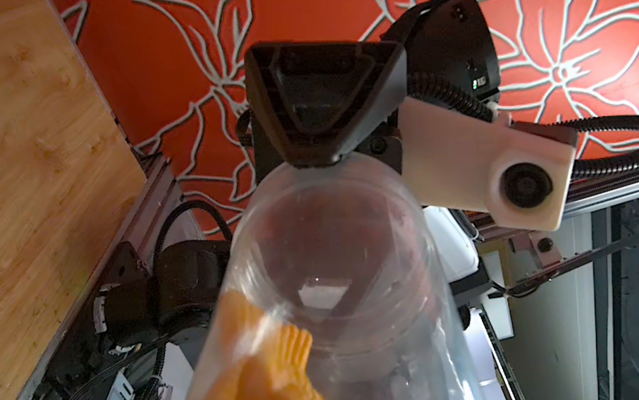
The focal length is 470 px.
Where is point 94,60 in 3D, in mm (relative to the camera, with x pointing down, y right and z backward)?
(-194, -335, -711)

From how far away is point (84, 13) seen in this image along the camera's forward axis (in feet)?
2.24

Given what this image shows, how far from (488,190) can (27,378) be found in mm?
390

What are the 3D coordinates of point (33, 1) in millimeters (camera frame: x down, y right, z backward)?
(-212, -328, -551)

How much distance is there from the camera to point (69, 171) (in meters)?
0.53

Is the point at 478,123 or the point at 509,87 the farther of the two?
the point at 509,87

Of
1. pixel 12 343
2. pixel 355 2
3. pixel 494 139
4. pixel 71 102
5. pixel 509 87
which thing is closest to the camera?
pixel 494 139

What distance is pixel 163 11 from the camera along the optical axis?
683 millimetres

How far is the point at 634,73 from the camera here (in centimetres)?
73.7

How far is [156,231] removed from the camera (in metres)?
0.68

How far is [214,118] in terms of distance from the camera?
0.76 meters

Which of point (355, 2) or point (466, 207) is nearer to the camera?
point (466, 207)

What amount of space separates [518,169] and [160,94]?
62.2cm

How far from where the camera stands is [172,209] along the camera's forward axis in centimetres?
74.7

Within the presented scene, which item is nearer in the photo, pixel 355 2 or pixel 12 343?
pixel 12 343

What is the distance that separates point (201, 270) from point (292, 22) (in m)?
0.38

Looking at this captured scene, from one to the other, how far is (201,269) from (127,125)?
37.2 cm

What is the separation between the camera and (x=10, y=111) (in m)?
0.47

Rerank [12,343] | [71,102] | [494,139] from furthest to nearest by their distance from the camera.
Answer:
[71,102]
[12,343]
[494,139]

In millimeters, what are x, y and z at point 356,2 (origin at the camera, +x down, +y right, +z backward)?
(-264, 53, -682)

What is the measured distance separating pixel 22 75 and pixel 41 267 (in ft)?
0.64

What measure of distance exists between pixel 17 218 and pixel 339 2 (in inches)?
18.99

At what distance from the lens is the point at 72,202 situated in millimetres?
518
